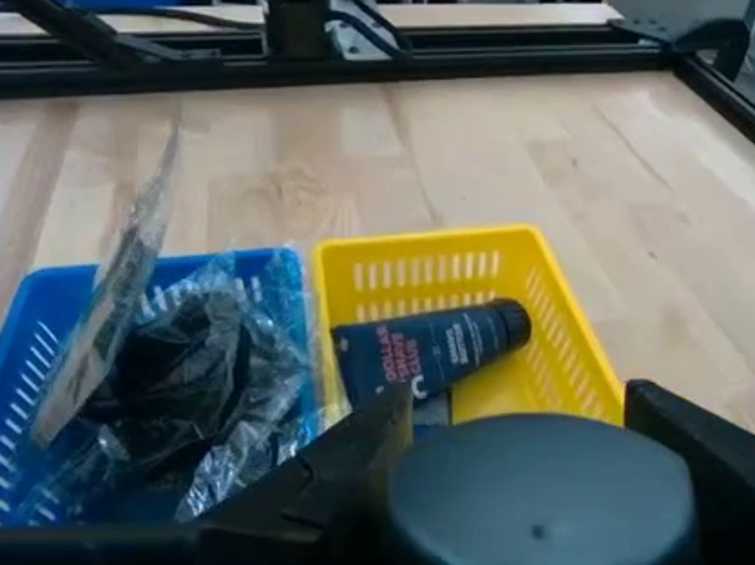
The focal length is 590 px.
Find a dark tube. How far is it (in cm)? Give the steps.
Location: (422, 350)
Endpoints: (428, 314), (441, 389)
Apparent size = √((441 - 428)² + (389 - 314)²) = 76 px
Actual size ≈ 3.4 cm
Depth = focal length × actual size / apparent size = 590 × 3.4 / 76 = 26.4 cm
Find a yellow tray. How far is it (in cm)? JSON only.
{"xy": [406, 274], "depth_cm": 29.5}
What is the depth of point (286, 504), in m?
0.062
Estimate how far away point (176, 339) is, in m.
0.210
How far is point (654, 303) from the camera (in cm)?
35.1
